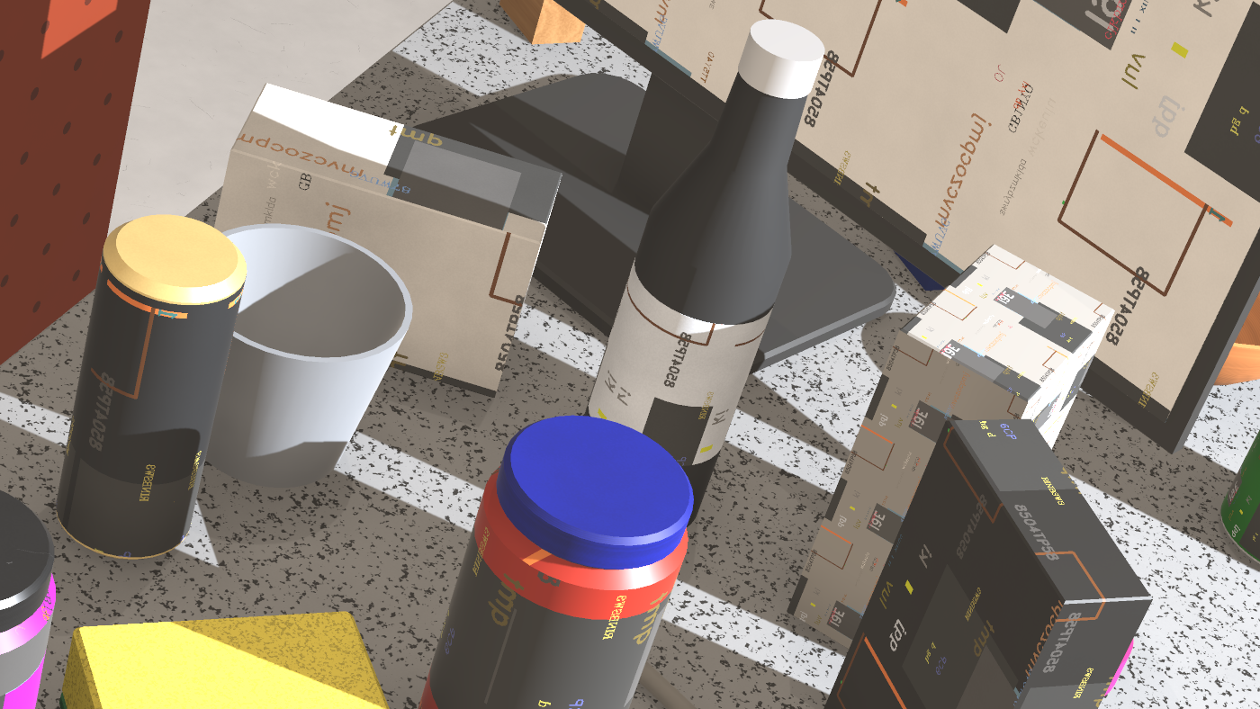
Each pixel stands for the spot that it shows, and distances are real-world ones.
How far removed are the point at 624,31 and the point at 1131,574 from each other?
467 millimetres

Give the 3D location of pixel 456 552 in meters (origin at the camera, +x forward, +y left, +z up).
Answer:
(1.117, 0.071, -0.081)

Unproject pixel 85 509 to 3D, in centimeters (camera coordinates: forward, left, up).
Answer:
(104.7, 21.0, -6.0)

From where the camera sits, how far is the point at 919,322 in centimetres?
106.2

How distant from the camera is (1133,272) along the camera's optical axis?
1152 millimetres

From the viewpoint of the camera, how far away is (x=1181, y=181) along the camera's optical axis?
1.12m

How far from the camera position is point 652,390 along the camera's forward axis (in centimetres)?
111.4

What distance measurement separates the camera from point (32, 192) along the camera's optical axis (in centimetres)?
160.9

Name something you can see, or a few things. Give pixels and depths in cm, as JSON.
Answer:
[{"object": "cup", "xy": [304, 314], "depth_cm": 115.0}, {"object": "bottle", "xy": [711, 264], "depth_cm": 107.6}]

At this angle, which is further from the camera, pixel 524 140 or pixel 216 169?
pixel 216 169

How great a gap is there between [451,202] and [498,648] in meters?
0.27

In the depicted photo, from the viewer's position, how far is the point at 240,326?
1144 mm

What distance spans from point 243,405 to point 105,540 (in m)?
0.08

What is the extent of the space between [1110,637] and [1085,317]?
188mm

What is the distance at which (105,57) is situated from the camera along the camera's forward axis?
161.9cm

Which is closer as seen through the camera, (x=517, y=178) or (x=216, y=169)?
(x=517, y=178)

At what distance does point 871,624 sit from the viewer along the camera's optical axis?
1.05m

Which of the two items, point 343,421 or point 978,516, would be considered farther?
point 343,421
